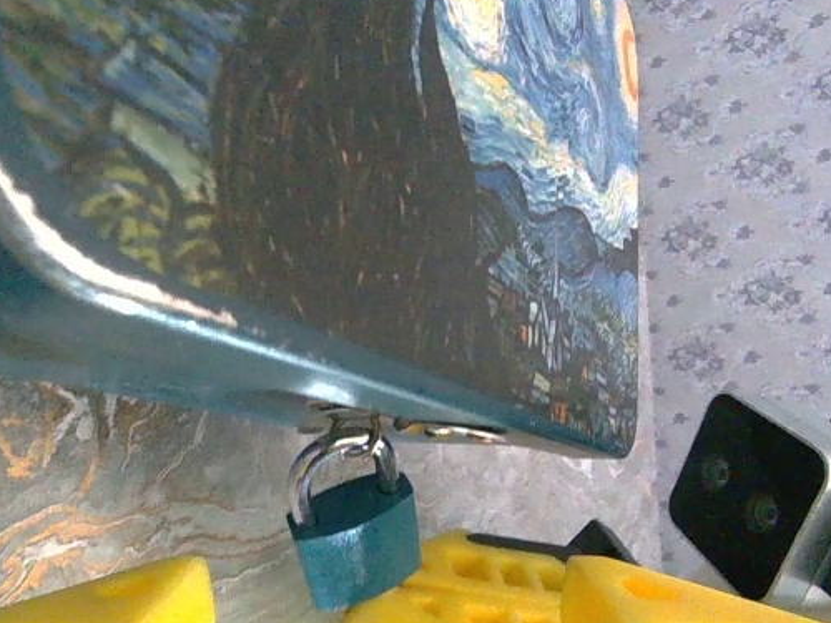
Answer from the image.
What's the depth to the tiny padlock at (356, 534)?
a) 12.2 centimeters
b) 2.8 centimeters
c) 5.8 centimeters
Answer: a
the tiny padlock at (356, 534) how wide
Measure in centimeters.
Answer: 2.5 centimeters
